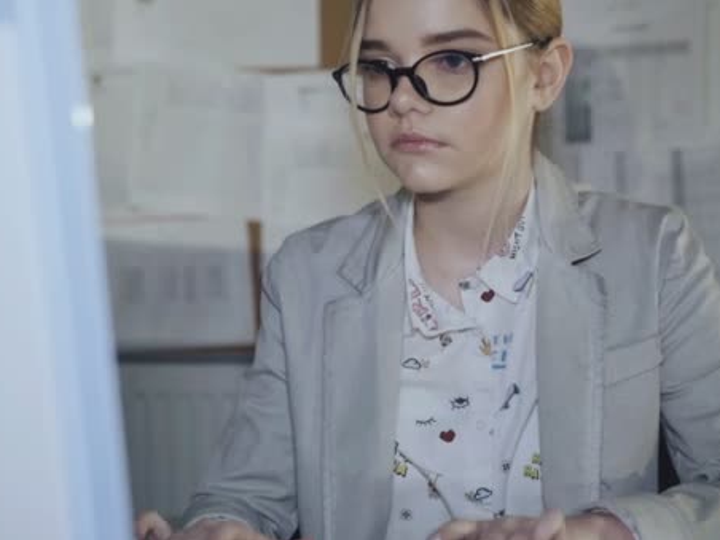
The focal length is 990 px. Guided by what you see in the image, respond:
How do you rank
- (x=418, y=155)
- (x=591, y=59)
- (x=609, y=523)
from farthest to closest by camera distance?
1. (x=591, y=59)
2. (x=418, y=155)
3. (x=609, y=523)

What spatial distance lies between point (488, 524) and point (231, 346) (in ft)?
4.50

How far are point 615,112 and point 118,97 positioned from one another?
0.99 metres

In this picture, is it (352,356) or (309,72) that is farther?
(309,72)

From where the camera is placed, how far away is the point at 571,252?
114 centimetres

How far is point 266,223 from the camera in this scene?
202cm

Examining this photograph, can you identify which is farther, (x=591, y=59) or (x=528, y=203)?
(x=591, y=59)

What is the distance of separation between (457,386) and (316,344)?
180 mm

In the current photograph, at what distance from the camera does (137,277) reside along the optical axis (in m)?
2.08

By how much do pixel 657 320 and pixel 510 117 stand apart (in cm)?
28

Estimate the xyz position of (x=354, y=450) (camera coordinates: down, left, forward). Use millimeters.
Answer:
(210, 7, 1150)

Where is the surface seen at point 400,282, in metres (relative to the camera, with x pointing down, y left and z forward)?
(0.02, -0.05, 1.20)

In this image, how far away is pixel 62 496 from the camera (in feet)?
1.08

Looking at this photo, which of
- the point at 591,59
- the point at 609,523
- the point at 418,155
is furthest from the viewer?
the point at 591,59

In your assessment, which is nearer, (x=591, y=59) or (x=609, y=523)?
(x=609, y=523)

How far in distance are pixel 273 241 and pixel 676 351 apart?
1.08 m

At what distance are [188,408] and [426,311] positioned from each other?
3.36 ft

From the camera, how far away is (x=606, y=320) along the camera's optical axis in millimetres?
1120

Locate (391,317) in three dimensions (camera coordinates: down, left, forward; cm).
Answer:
(6, -4, 118)

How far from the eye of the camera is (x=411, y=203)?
1.25 metres

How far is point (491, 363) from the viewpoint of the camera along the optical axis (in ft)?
3.77

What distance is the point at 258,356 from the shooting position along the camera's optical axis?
4.02 feet

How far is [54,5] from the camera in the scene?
0.32 meters
